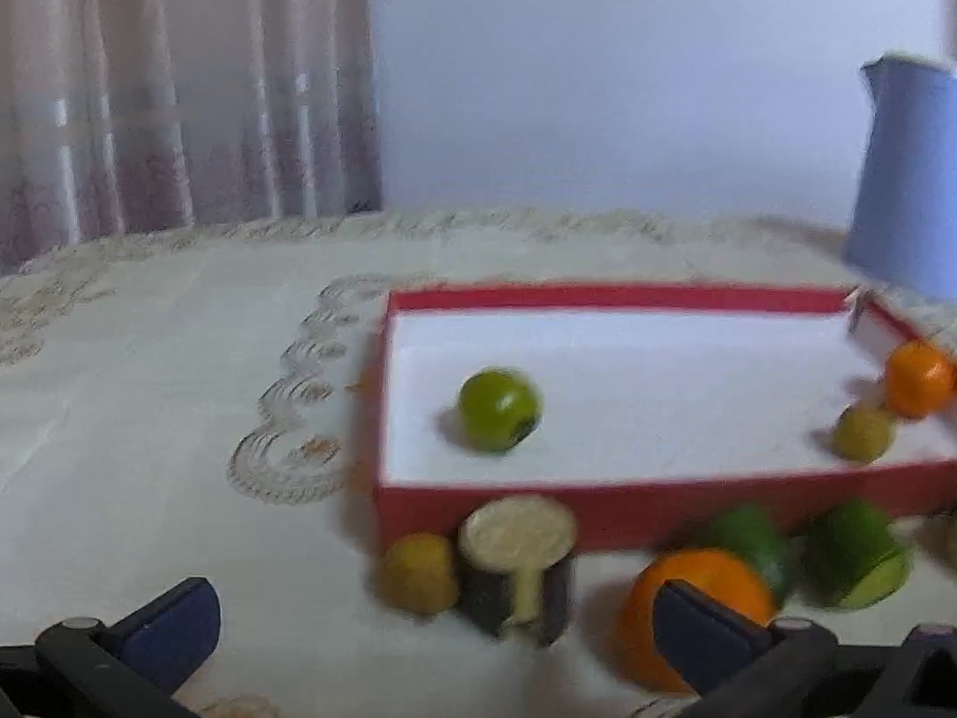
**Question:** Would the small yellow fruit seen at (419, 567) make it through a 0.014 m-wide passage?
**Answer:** No.

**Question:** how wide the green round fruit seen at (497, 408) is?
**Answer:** 3.5 cm.

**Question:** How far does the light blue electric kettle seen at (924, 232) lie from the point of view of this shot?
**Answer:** 47.7 cm.

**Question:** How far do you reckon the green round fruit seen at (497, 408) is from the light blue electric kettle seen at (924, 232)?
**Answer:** 50.9 cm.

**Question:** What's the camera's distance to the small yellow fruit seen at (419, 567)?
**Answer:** 20.2 cm.

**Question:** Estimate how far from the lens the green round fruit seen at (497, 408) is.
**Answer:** 27.2 cm.

